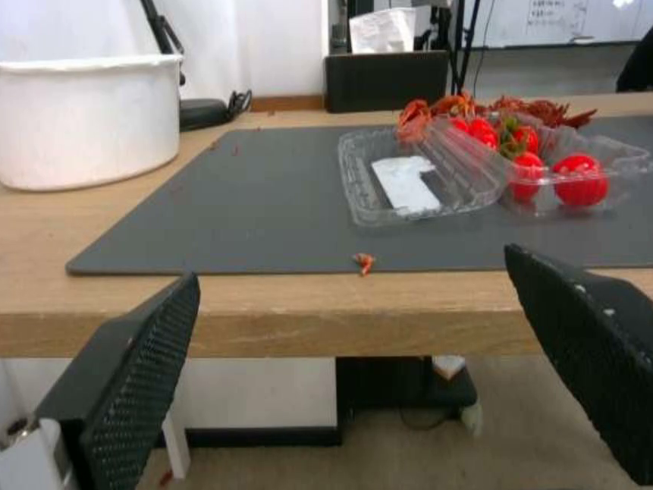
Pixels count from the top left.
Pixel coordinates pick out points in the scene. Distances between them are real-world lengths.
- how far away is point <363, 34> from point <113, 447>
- 0.728m.
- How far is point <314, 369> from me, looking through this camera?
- 1.063m.
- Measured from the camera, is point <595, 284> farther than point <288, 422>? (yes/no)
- No.
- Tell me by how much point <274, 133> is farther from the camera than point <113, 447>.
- 0.478m.
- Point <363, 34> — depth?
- 0.709m.
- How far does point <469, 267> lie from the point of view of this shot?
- 0.215m.
